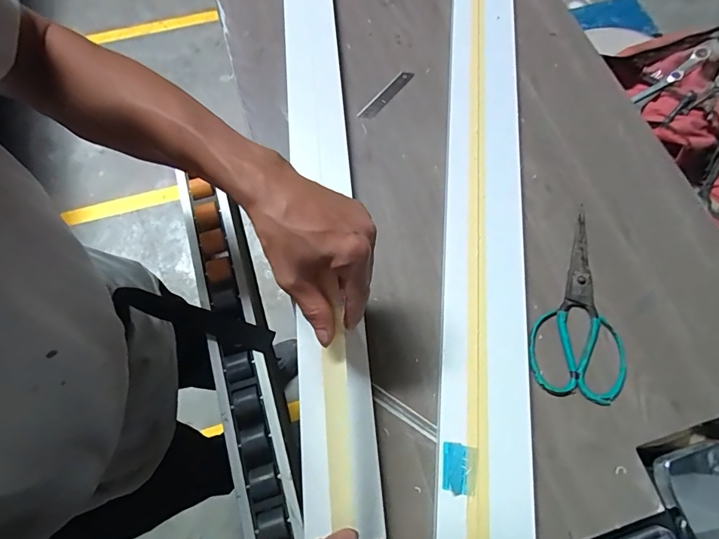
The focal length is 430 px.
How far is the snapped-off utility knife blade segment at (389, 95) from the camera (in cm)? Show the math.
Opposite edges: (362, 118), (409, 71)
True size ~ 8.7 cm
Size in the image = sqrt((409 - 362)**2 + (118 - 71)**2) = 66 px
Distance = focal length * true size / size in the image = 430 * 8.7 / 66 = 56.7 cm
